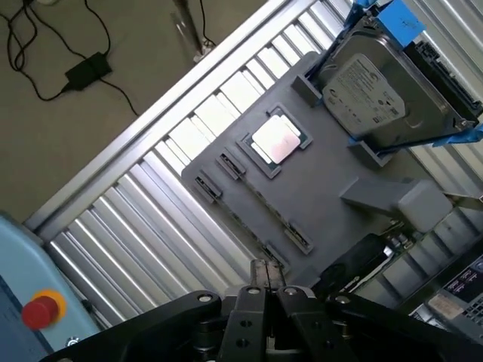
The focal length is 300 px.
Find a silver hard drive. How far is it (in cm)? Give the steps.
Position in the image: (386, 82)
Edges: (343, 38), (434, 138)
Apparent span = sqrt((434 - 343)**2 + (138 - 38)**2) = 135 px
Real span ~ 9.9 cm
Depth = focal length * real span / apparent span = 300 * 9.9 / 135 = 22.0 cm
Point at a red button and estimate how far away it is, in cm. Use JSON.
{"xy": [42, 311], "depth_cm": 28.5}
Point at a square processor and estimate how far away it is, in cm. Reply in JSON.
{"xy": [279, 139], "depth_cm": 31.9}
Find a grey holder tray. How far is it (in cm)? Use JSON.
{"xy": [318, 188], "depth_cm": 33.4}
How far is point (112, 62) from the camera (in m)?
1.158
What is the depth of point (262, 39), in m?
0.338
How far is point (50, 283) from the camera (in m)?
0.302
